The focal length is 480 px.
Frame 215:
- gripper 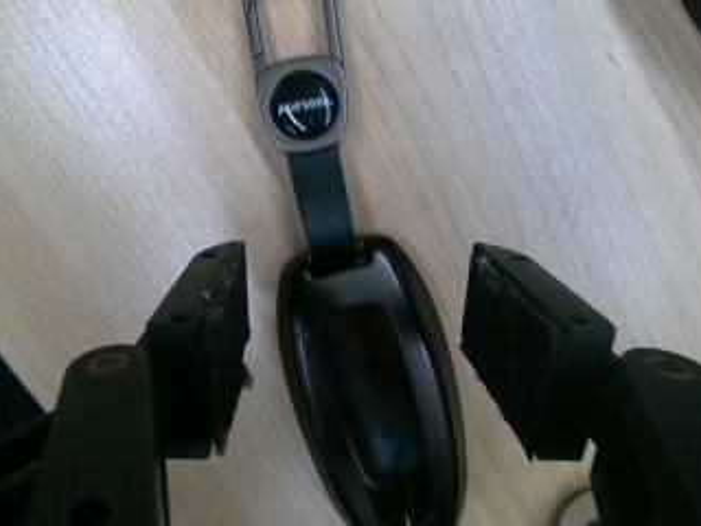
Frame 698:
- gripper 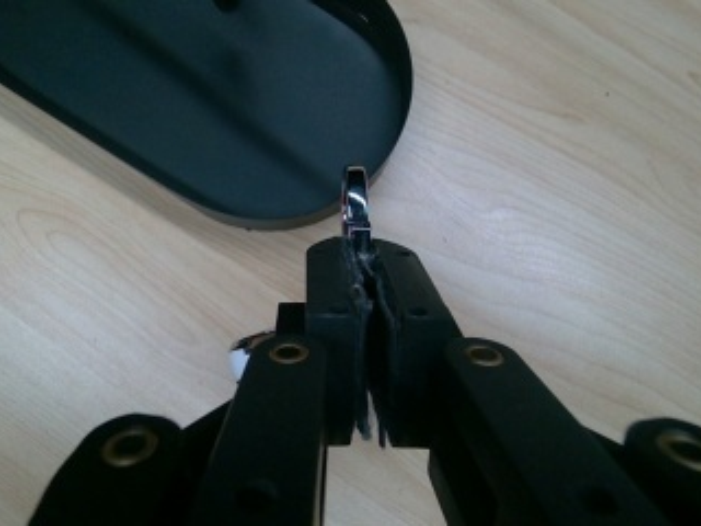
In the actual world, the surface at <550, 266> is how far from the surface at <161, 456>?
25.7cm.
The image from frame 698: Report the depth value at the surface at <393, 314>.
8.3cm.
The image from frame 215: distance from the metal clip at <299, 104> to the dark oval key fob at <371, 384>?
6.9cm.
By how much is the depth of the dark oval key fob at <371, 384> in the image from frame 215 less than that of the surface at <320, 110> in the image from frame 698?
15.7cm.
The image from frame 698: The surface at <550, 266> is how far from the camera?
27.3cm.
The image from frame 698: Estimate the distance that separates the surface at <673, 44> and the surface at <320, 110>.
21.8cm.
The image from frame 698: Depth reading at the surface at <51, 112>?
23.5cm.
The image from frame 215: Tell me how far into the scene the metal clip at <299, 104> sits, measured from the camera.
10.7cm.
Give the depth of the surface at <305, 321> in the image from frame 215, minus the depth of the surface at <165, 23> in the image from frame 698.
-16.0cm.
